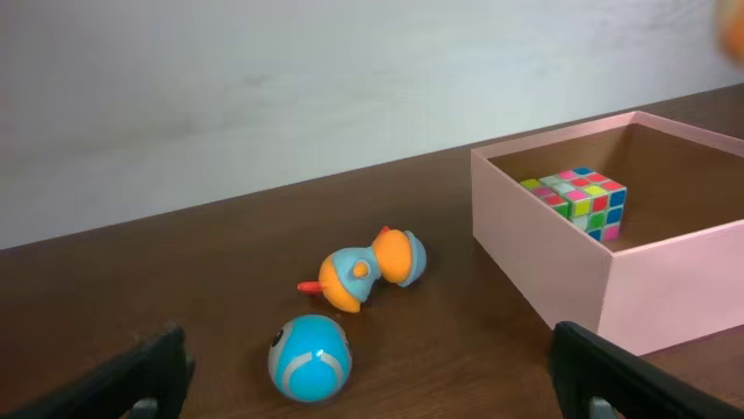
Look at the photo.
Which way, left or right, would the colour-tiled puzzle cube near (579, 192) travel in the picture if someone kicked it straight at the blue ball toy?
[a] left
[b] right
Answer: a
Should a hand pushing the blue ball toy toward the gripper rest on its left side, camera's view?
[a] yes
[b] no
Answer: a
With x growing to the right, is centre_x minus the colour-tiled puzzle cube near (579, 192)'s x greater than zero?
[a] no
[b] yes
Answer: a
